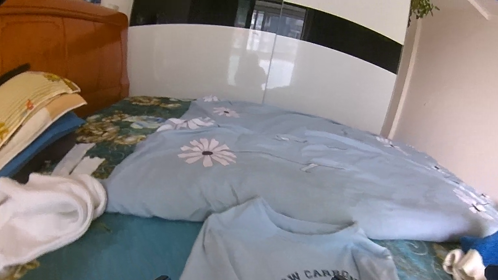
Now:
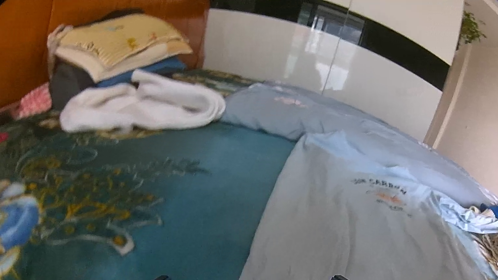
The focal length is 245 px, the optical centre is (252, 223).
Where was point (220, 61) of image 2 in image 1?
[149, 82]
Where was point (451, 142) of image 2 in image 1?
[411, 123]
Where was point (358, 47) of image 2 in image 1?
[301, 41]
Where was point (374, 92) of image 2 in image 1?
[322, 88]
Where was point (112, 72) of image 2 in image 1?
out of view
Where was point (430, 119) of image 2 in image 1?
[387, 107]
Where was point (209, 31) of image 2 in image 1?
[133, 51]
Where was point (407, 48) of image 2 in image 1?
[354, 34]
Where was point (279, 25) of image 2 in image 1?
[208, 32]
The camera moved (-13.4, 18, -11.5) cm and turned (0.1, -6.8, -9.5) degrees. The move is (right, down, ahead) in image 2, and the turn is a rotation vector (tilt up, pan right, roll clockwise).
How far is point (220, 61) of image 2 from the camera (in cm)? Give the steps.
Same point in image 1: (149, 82)
Lens distortion: too large to triangulate
Estimated depth ≈ 161.6 cm
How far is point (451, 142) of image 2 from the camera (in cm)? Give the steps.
Same point in image 1: (411, 123)
Lens distortion: too large to triangulate
Estimated depth ≈ 246.4 cm
